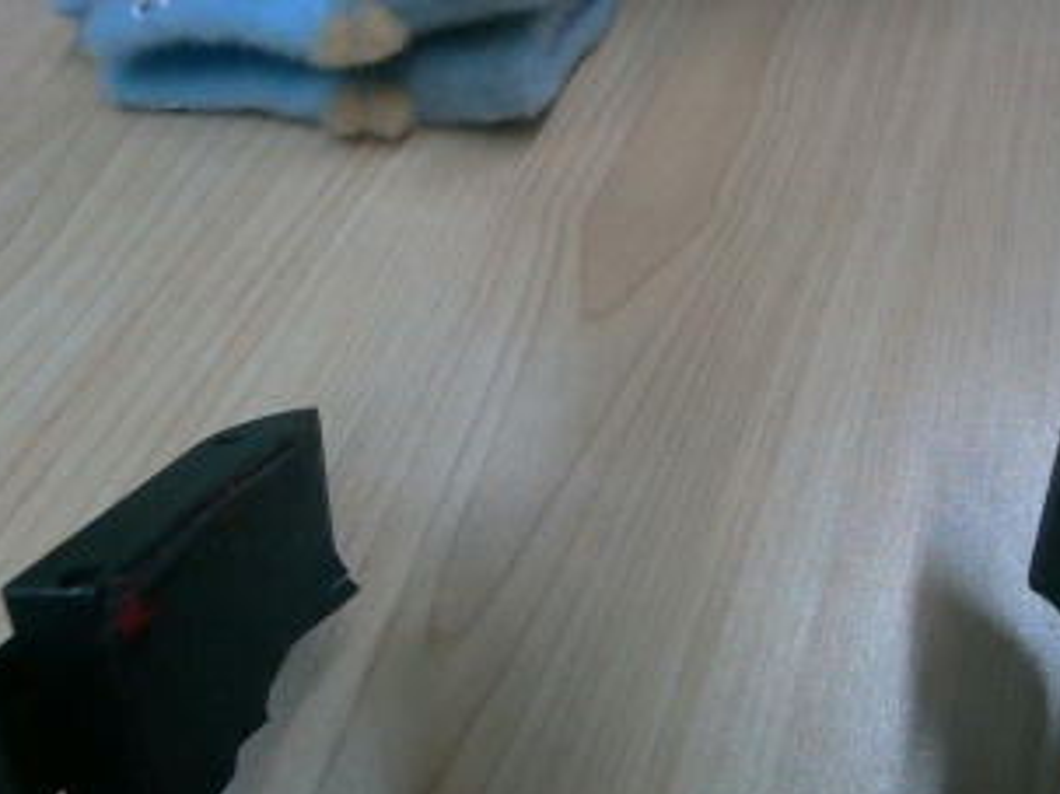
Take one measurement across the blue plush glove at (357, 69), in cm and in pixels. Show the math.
Physical size ≈ 10.4 cm
Endpoints: (103, 69), (571, 69)
Apparent size = 571 − 103 = 468 px
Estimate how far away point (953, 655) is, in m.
0.10
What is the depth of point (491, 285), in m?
0.14
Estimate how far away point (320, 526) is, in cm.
8.6
